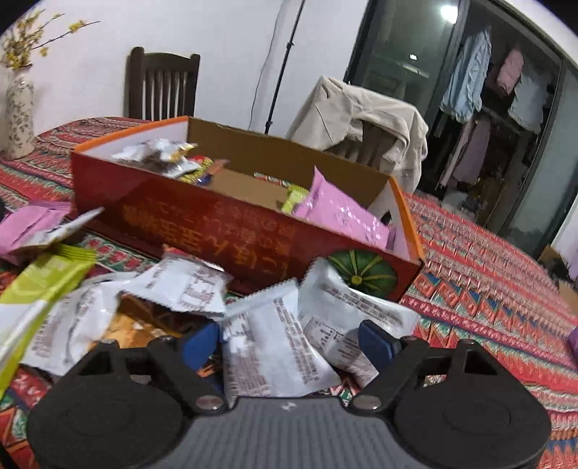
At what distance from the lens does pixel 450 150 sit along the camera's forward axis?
247.5 cm

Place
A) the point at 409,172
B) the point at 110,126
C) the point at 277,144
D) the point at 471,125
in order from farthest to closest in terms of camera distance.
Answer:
the point at 471,125 → the point at 409,172 → the point at 110,126 → the point at 277,144

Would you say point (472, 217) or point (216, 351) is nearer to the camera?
point (216, 351)

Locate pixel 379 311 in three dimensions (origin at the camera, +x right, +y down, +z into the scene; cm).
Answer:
(5.3, 3.1, 15.3)

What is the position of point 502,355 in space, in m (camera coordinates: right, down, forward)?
(0.227, 0.102, 0.206)

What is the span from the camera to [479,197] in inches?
118.81

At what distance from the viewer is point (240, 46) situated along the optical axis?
1.063m

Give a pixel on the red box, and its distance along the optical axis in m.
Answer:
(231, 231), 0.181 m

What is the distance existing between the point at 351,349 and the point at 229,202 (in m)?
0.119

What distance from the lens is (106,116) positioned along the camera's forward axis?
1.866ft

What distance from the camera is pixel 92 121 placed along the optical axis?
0.513 m

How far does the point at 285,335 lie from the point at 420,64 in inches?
82.67

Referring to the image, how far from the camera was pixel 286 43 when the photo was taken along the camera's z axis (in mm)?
1253

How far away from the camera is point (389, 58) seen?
1.384m

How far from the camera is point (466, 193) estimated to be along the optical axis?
298.7 centimetres

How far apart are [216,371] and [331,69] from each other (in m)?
1.846

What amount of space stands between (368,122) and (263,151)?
2.571ft

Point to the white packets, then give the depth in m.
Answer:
(267, 346), 0.122 m

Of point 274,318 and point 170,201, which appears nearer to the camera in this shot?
point 274,318
